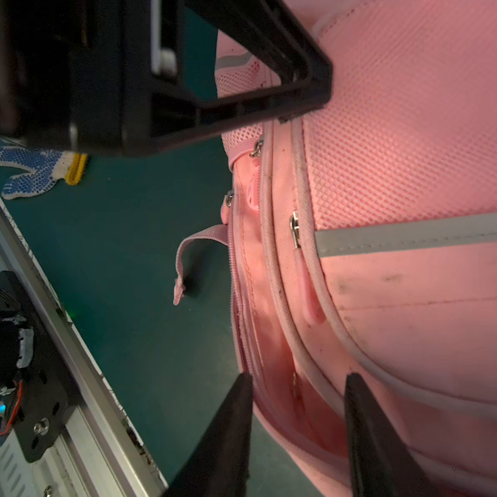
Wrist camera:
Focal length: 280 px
<question>If I tell someone standing where the camera is to look right of the dotted work glove located at (37, 172) to find the metal slider located at (295, 223), is that correct advice?</question>
<answer>yes</answer>
<question>Gripper's leading side when heading for the dotted work glove located at (37, 172), camera view: left or right?</question>
<answer>left</answer>
<question>If a background remover erased everything farther away than the nearer of the dotted work glove located at (37, 172) and the gaping side zipper located at (246, 301), would the dotted work glove located at (37, 172) be erased?</question>
<answer>yes</answer>
